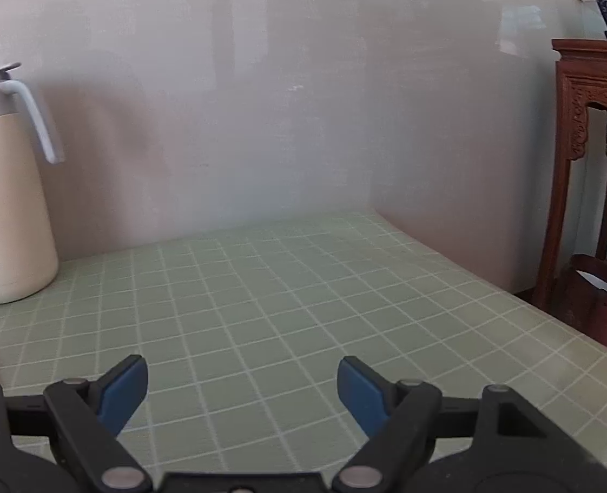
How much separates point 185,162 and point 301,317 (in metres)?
0.298

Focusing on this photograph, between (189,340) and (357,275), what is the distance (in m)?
0.188

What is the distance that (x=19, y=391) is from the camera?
0.232 metres

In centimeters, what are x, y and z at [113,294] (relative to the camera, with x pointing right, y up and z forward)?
(-19.4, -4.8, 37.9)

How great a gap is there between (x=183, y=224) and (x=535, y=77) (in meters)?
0.802

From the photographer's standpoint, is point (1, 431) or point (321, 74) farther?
point (321, 74)

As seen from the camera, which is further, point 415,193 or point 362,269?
point 415,193

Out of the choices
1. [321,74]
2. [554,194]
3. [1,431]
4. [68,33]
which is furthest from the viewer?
[554,194]

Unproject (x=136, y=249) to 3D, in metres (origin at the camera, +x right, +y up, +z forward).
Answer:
(-0.216, -0.003, 0.494)

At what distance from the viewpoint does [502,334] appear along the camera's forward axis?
296 millimetres

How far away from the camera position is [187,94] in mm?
497

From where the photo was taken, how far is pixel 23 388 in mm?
236

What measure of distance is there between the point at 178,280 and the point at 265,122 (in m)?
0.265

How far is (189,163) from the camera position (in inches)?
20.71

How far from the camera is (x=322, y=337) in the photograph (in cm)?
31.1

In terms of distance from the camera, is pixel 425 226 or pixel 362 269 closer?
pixel 362 269

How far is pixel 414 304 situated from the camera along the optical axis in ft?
1.153

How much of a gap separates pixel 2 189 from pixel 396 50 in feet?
1.949

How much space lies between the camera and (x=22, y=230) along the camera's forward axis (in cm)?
35.8

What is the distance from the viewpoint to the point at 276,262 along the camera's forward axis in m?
0.450

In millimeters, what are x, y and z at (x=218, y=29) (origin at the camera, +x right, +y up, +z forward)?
(-106, 298, 484)

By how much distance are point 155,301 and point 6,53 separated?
0.396 m

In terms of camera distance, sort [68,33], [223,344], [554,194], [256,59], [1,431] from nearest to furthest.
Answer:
[1,431] < [223,344] < [68,33] < [256,59] < [554,194]
